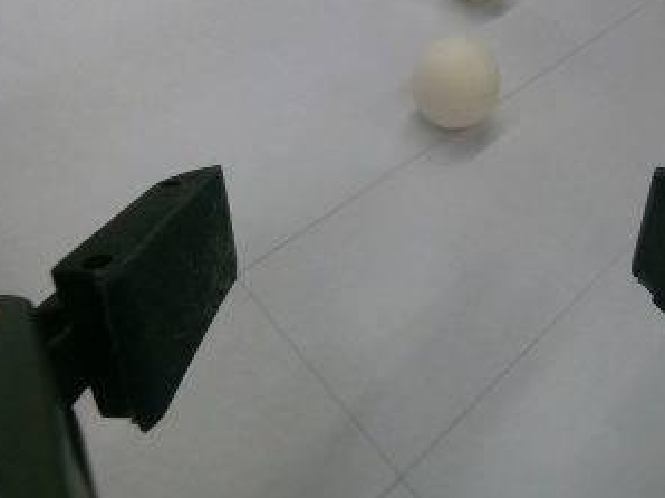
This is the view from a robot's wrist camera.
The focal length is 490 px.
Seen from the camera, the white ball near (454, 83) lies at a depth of 0.20 meters.
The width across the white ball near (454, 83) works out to 0.04 meters.
